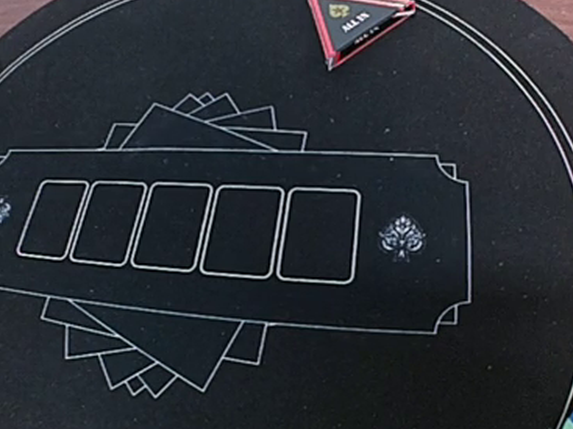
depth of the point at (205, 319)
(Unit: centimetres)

Around 22.5 cm.

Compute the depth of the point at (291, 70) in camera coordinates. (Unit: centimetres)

Somewhere near 28.5 cm.

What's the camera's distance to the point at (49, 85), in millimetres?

Depth: 315 mm.

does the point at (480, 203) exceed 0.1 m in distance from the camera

yes

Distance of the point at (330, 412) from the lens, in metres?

The depth is 0.198 m.

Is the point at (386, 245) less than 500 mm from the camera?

yes

